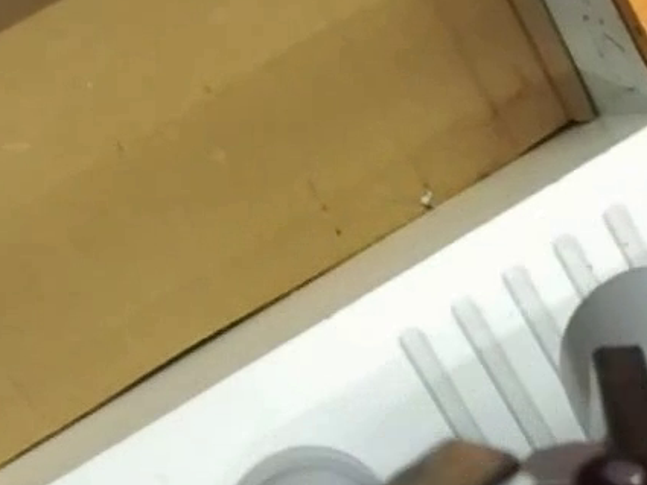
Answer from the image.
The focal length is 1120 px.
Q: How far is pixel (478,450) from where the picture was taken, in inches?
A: Close to 4.9 inches.
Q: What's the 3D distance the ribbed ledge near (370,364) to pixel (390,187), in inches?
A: About 4.3 inches.
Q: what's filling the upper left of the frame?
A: It's a flat, tan-brown panel with a few small marks on it.
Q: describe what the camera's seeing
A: A close, tilted view of a white ribbed surface beside a scuffed tan-brown panel, with a grey rounded object and some dark blurry parts at the lower right.
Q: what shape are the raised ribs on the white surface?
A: They're long, narrow bars with rounded ends.
